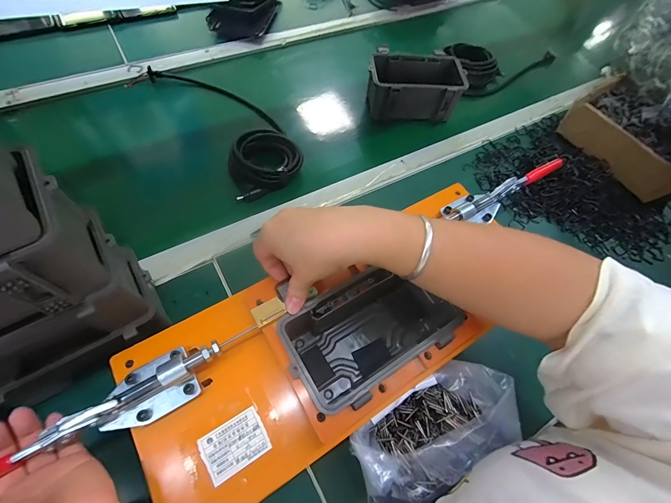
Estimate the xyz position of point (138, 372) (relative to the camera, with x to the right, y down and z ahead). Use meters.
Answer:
(-0.181, 0.112, 0.292)

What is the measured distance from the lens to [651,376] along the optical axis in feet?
0.674

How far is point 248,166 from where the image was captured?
0.485 metres

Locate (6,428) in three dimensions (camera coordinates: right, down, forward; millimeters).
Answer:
(-256, 138, 246)

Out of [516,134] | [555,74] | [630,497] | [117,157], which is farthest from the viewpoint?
[117,157]

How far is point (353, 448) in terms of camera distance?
0.990 ft

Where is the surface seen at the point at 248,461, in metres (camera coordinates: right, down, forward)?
(-0.076, 0.183, 0.277)

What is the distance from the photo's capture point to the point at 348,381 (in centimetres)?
35.6

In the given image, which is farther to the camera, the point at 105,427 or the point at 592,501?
the point at 105,427

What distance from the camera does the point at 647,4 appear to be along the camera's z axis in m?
0.613

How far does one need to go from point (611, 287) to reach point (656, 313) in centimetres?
2.8

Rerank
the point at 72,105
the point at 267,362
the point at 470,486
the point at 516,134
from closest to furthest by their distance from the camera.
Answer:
1. the point at 470,486
2. the point at 267,362
3. the point at 516,134
4. the point at 72,105

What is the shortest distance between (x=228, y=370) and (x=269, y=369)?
0.040 meters

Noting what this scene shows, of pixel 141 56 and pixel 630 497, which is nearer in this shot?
pixel 630 497

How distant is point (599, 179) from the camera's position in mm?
546

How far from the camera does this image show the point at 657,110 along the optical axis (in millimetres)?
577

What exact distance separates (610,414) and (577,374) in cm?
3.2

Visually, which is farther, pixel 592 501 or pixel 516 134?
pixel 516 134

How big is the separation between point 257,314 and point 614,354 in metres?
0.285

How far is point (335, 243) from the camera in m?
0.252

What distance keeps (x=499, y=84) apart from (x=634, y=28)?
0.234 metres

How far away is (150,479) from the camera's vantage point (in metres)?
0.264

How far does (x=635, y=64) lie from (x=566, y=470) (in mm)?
731
